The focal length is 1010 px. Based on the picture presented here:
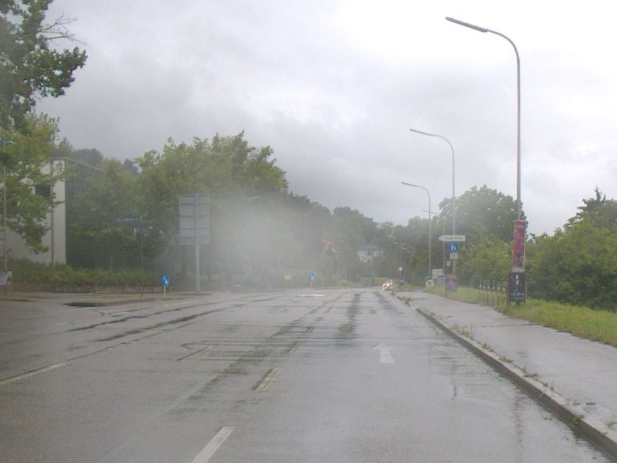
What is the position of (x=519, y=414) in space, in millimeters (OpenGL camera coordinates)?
(2264, -1875, -10647)

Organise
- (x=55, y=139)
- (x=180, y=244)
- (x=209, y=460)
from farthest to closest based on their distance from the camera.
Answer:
(x=180, y=244)
(x=55, y=139)
(x=209, y=460)

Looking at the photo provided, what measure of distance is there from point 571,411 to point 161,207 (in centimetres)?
7189

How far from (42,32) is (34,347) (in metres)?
13.3

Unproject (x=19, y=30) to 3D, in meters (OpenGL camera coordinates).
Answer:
(-8.31, 5.53, -30.05)

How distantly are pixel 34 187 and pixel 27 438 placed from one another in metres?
66.9

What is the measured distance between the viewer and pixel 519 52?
1255 inches

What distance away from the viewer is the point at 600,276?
7837 centimetres

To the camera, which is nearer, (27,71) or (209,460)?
(209,460)

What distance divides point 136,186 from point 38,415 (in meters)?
71.3

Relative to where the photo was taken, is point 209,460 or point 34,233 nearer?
point 209,460

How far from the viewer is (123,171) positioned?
78737 mm

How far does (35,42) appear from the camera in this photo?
98.5 ft

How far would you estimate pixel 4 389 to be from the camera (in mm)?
13085

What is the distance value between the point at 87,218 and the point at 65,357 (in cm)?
6213

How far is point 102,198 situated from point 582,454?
70.7 meters

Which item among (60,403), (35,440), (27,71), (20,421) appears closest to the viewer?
(35,440)

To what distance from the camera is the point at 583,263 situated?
7810 centimetres

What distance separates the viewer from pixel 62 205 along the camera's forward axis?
79.9m

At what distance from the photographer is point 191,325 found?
1091 inches

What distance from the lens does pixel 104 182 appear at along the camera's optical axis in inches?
3079

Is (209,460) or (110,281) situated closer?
(209,460)

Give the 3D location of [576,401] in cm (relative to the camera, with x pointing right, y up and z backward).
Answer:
(294, -178, -1083)
